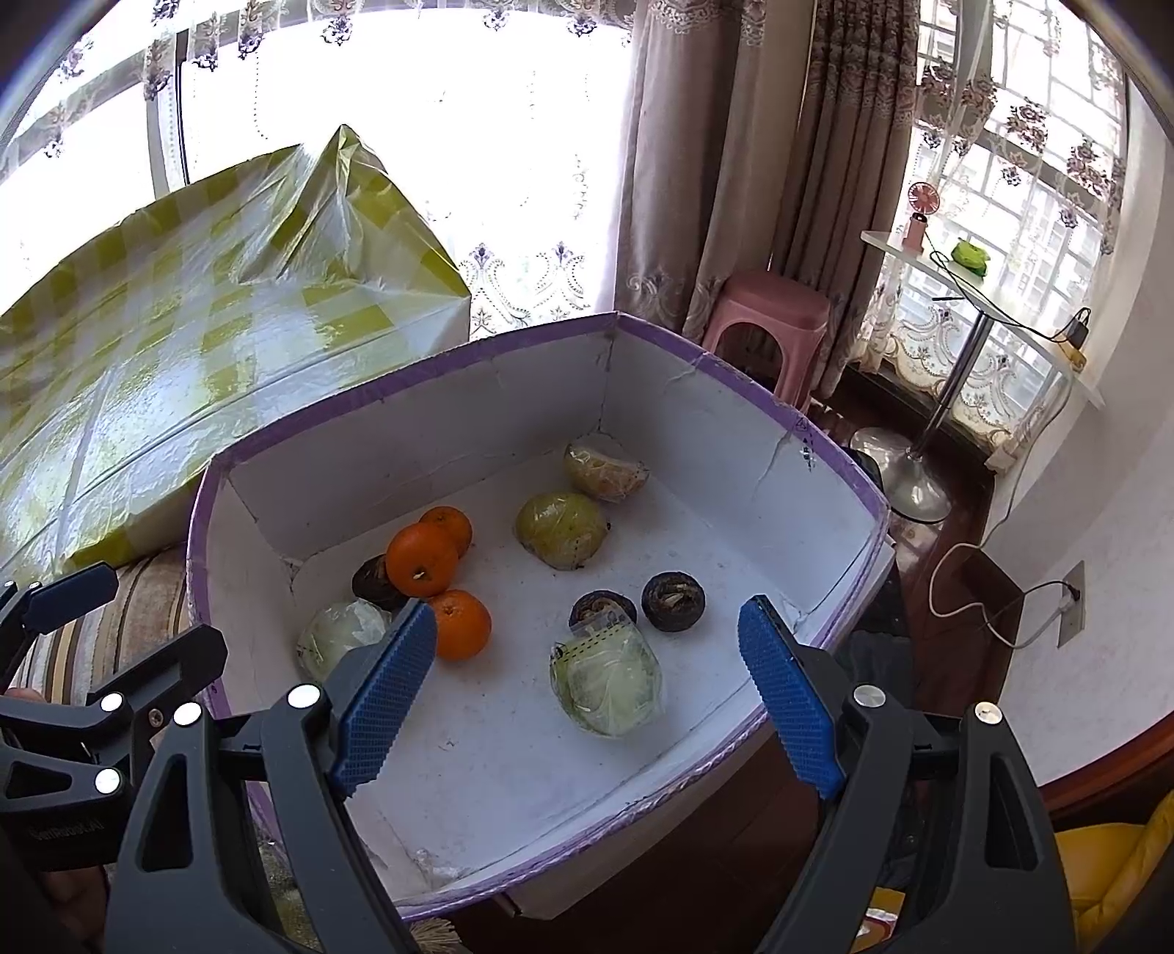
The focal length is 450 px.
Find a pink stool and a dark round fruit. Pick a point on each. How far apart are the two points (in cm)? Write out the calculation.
Pink stool: pixel (792, 312), depth ~ 96.2 cm
Dark round fruit: pixel (674, 597), depth ~ 26.4 cm
Gap in the image plane ~ 65.8 cm
Depth gap = 96.2 - 26.4 = 69.8 cm
Total distance = sqrt(gap in the image plane**2 + depth gap**2) = sqrt(65.8**2 + 69.8**2) = 95.9 cm
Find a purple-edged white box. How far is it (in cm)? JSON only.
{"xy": [491, 787], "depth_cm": 19.9}
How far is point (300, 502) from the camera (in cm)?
24.9
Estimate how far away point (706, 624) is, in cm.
27.7
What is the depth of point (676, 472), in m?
0.35
